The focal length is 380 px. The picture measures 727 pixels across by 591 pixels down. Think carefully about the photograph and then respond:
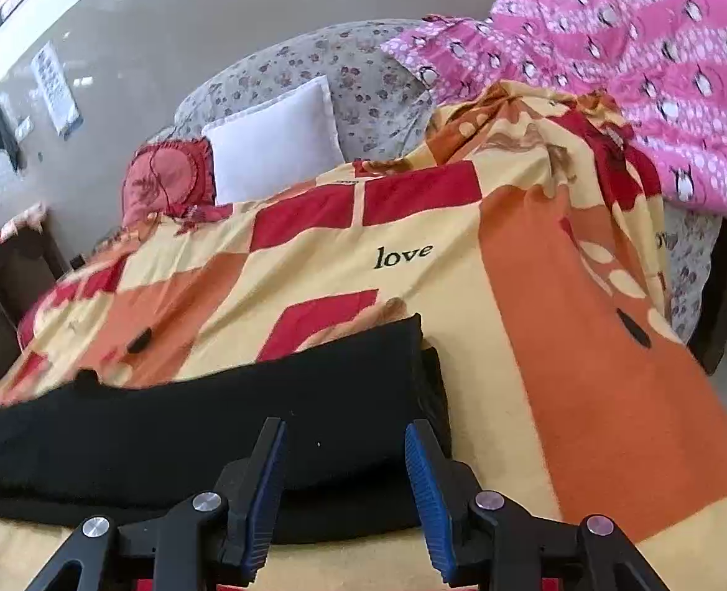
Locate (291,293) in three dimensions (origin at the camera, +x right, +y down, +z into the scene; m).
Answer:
(-0.066, -0.002, 0.348)

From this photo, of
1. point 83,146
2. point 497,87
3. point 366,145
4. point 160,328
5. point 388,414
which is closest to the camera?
point 388,414

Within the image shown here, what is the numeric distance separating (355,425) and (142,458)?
0.14 meters

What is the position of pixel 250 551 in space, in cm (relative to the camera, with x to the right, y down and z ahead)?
(-2.2, 5.0, 6.1)

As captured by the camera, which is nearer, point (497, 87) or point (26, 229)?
point (497, 87)

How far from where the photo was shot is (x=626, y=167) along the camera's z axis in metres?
0.40

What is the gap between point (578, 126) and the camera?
50.1 cm

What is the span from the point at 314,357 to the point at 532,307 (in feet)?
0.47

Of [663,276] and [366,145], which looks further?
[366,145]

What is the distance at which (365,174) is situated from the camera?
755 millimetres

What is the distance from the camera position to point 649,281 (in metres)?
0.34

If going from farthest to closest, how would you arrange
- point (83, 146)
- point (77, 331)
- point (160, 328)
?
point (83, 146) → point (77, 331) → point (160, 328)

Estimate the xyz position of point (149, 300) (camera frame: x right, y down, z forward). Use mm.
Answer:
(-262, 1, 420)

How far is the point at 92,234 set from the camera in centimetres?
155.9

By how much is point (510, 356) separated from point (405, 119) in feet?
2.94

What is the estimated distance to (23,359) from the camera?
1.373 ft

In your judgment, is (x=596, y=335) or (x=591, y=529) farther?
(x=596, y=335)

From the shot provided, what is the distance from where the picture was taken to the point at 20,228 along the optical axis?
4.401ft

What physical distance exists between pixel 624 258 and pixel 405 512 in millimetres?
331

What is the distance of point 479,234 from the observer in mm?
322

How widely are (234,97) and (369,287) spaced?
3.202 ft

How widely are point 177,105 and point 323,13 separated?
655mm

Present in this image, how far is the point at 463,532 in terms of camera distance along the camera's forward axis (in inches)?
2.64
